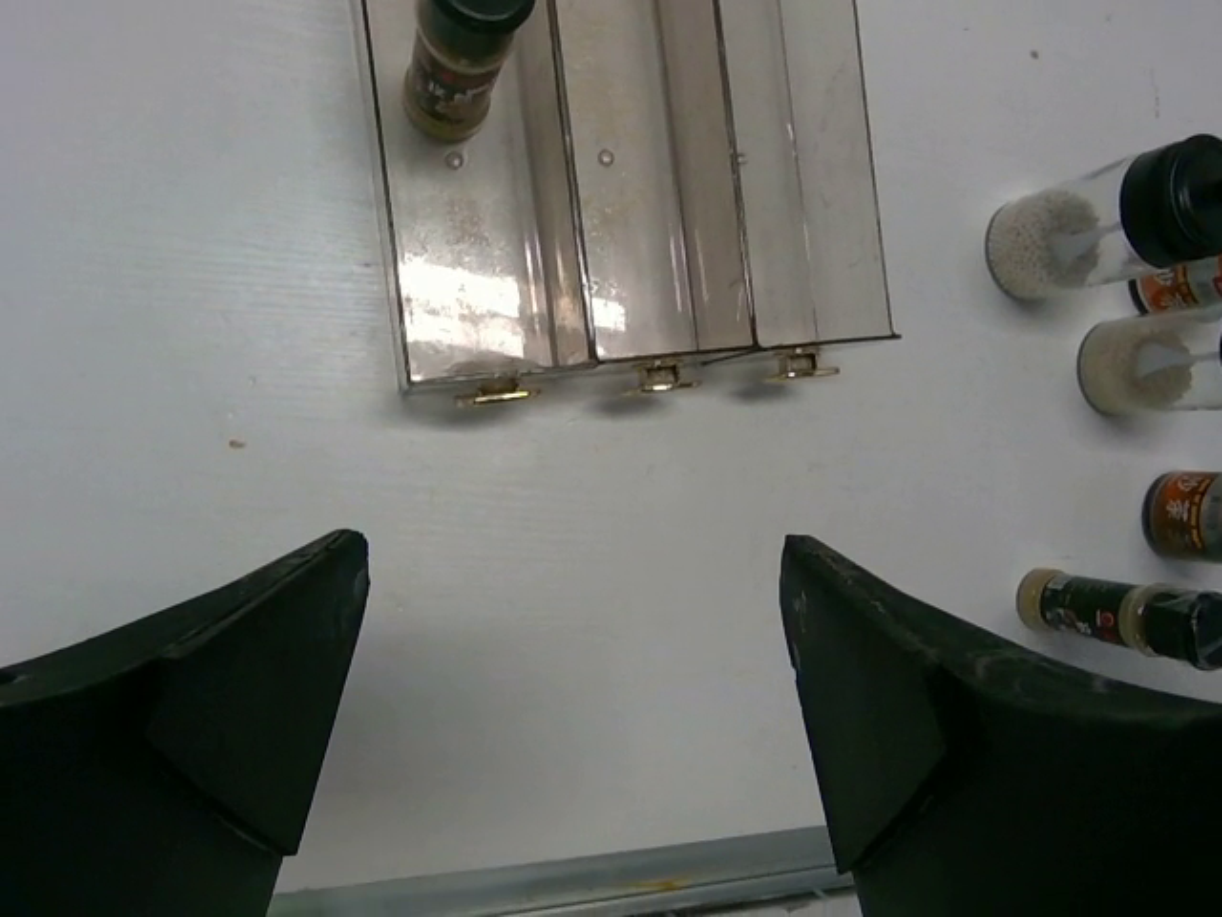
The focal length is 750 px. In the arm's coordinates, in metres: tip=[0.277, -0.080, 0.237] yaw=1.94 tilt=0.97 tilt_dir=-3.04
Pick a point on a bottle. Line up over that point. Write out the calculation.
Bottle: at (1142, 214)
Where the gripper would land: (425, 516)
Gap right in the image ~ 0.343 m
Gap up in the image ~ 0.152 m
Image right, in the arm's axes = (cos(yaw), sin(yaw)) = (cos(1.94), sin(1.94)) = (-0.361, 0.933)
Image up, in the arm's axes = (-sin(yaw), cos(yaw)) = (-0.933, -0.361)
Move = gap right * image right + gap up * image up = 0.343 * (-0.361, 0.933) + 0.152 * (-0.933, -0.361) = (-0.266, 0.265) m
New position = tip + move = (0.277, -0.080) + (-0.266, 0.265) = (0.011, 0.185) m
Distance to move = sqrt((-0.266)**2 + 0.265**2) = 0.375 m
Lined up to begin with (within 0.02 m)? 0.375 >= 0.02, so no
